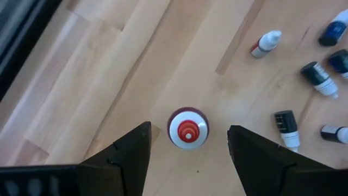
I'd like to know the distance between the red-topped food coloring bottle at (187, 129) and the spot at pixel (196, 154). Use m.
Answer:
0.108 m
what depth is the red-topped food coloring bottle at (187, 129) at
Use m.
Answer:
0.119 m
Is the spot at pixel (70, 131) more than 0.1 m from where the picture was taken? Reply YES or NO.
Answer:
YES
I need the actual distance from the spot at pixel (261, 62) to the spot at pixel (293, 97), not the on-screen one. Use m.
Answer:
0.057 m
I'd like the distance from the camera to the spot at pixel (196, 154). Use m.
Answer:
0.215 m
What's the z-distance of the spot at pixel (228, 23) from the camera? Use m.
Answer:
0.223 m
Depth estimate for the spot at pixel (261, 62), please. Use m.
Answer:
0.217 m
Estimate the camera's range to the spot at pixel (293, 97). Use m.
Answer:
0.212 m
